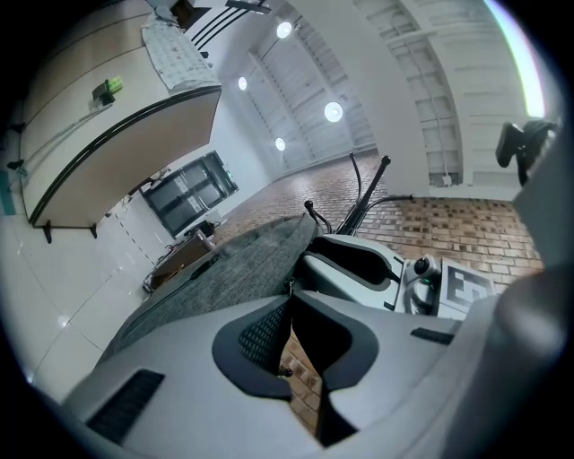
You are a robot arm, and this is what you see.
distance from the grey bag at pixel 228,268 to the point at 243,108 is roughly 6.74m
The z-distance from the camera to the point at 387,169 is 1.01m.
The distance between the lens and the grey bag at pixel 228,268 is 0.12m.
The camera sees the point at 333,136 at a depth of 3.74m.
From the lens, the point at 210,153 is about 4.15m away.
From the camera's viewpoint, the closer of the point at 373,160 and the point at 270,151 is the point at 373,160.
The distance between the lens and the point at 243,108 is 4.36m.
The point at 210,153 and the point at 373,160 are 5.06m apart.
